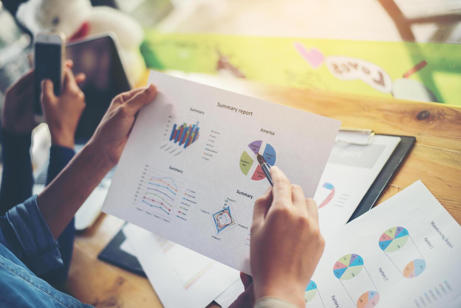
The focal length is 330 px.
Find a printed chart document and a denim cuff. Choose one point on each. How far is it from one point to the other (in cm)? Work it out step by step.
Printed chart document: at (211, 164), depth ≈ 45.0 cm
Denim cuff: at (34, 237), depth ≈ 46.1 cm
Offset in the image plane ≈ 26.9 cm
Depth offset = 46.1 − 45.0 = 1.1 cm
Distance = √(offset in the image plane² + depth offset²) = √(26.9² + 1.1²) = 26.9 cm
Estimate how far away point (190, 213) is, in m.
0.448
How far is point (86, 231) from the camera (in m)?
0.568
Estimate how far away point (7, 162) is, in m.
0.596
